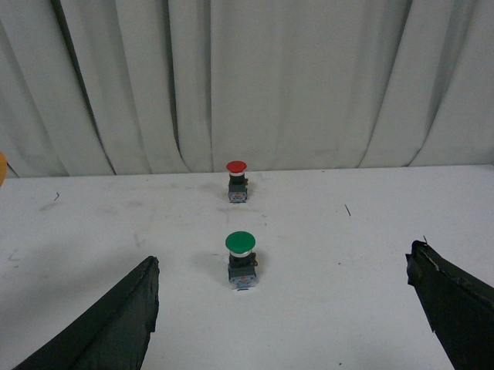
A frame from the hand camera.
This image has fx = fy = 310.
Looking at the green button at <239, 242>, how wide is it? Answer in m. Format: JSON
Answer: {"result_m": 0.04}
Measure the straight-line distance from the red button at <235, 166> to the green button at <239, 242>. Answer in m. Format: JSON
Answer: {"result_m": 0.21}
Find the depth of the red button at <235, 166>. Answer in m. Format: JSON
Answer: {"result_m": 0.57}
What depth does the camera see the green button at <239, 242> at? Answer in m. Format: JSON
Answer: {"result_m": 0.39}
